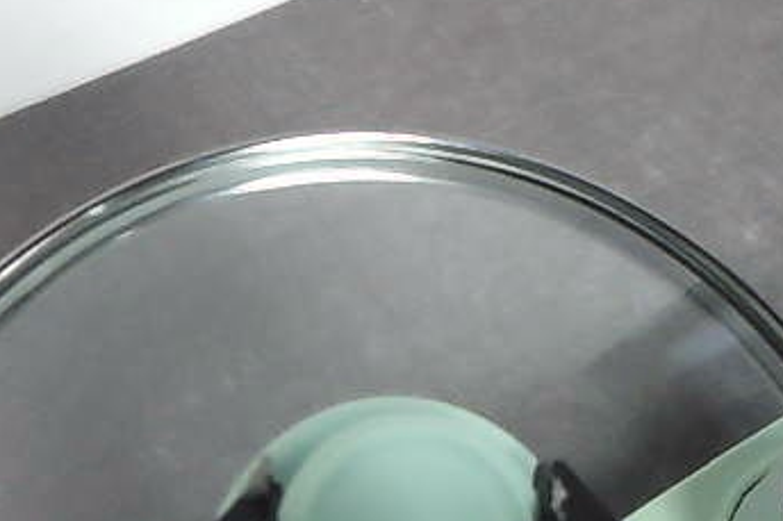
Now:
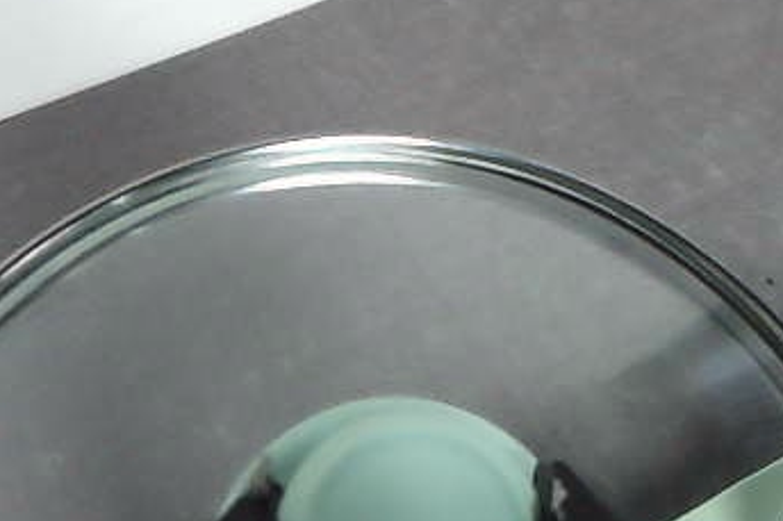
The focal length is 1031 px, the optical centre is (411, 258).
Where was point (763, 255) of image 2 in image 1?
hidden
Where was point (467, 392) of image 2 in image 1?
hidden
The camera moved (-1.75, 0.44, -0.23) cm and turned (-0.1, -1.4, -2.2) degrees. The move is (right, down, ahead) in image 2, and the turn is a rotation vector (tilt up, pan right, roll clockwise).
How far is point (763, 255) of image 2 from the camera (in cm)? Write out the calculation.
Match in image 1: hidden, so can't triangulate
Depth ≈ 55.4 cm
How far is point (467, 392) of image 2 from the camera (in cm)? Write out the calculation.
Match in image 1: hidden, so can't triangulate
Depth ≈ 48.0 cm
